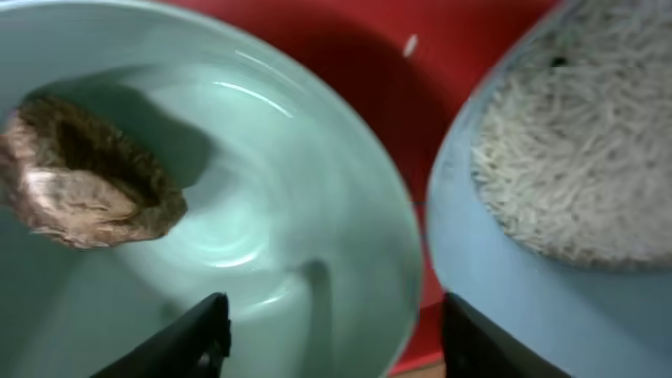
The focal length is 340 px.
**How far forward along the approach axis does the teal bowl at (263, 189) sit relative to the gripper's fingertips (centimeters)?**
about 3.5 centimeters

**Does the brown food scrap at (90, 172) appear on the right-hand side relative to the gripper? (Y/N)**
N

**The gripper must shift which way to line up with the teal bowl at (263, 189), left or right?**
left

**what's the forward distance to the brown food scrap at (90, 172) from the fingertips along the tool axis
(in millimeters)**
about 5 millimeters

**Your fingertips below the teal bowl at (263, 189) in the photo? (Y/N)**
Y

